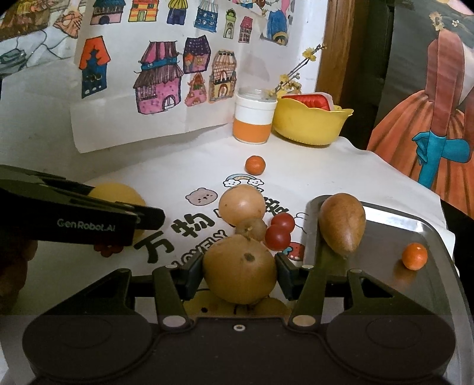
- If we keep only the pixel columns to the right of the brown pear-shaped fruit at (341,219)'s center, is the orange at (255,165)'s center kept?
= no
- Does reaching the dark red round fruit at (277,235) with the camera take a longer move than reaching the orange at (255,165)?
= no
